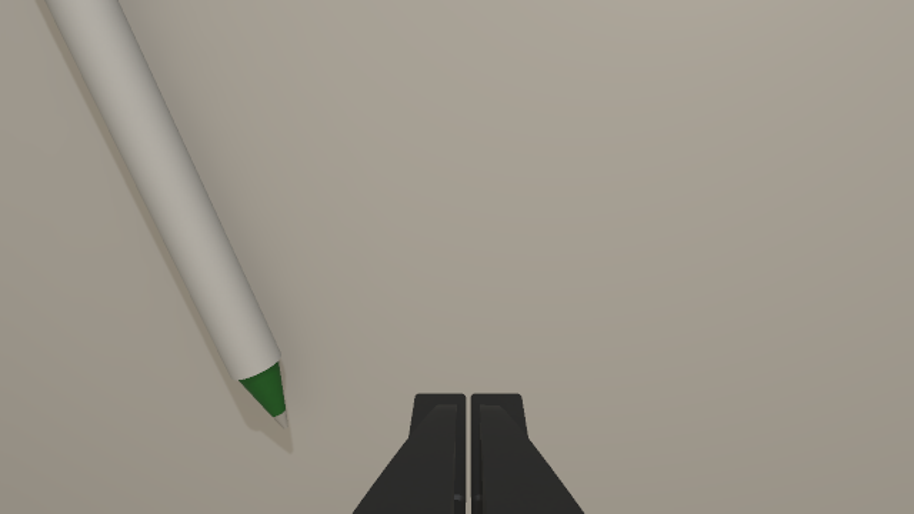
Projected onto the approach axis, the distance from the fingertips to the spot at pixel (x=464, y=316) comes to 1.6 inches.
Projected onto the approach axis, the distance from the fingertips to the marker comes to 1.3 inches.
Projected onto the approach axis, the distance from the fingertips to the spot at pixel (x=513, y=350) comes to 1.6 inches.
Projected onto the approach axis, the distance from the fingertips to the spot at pixel (x=154, y=273) comes to 1.8 inches.
